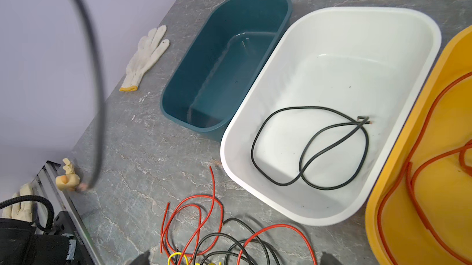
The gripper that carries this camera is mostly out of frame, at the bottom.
Prompt: Tool tip moves 50 centimetres along its heading. Still short of the white tub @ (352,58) afterwards?
Response: no

Prompt: how far should the hand go to the side and up or down to be in front of the white tub
Use cm.
Response: right 17.1; up 7.6

Prompt: How big is the sideways gap from the hand to the yellow bin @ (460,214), and which way in cm?
Response: right 21.2

